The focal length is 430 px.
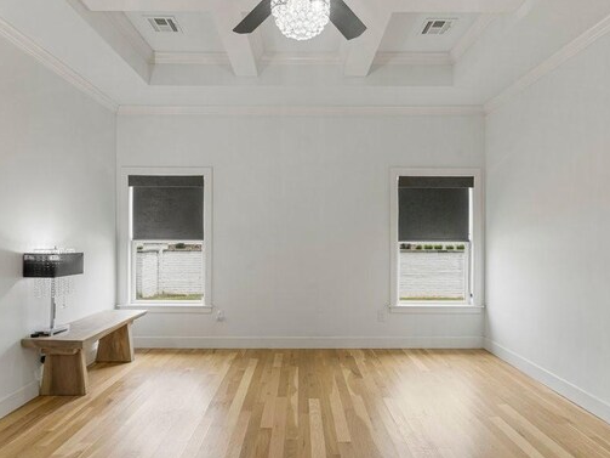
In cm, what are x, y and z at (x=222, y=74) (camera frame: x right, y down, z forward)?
(-89, -167, 474)

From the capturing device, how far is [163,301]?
5494 mm

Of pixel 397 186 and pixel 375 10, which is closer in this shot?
pixel 375 10

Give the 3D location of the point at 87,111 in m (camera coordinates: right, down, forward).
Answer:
(-2.35, -1.27, 4.74)

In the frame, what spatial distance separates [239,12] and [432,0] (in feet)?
4.83

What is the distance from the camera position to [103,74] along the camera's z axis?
4447 millimetres

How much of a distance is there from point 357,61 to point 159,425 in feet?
12.0

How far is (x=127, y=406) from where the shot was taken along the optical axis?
3.54 metres

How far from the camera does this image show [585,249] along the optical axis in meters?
3.56

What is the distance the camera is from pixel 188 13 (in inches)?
153

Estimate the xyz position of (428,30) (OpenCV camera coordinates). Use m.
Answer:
(1.19, -1.90, 4.23)

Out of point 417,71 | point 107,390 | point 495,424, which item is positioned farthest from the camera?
point 417,71

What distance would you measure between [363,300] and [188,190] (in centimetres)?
260

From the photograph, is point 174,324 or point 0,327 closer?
point 0,327

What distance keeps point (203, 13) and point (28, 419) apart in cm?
360

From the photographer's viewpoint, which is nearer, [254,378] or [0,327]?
[0,327]

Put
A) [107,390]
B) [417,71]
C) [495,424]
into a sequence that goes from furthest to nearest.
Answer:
[417,71], [107,390], [495,424]

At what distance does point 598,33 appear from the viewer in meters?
3.41

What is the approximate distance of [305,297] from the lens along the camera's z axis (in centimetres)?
542

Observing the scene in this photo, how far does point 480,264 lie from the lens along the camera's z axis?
5482mm

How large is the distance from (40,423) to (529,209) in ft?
15.5

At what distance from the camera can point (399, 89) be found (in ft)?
15.9

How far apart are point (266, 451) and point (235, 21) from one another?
127 inches
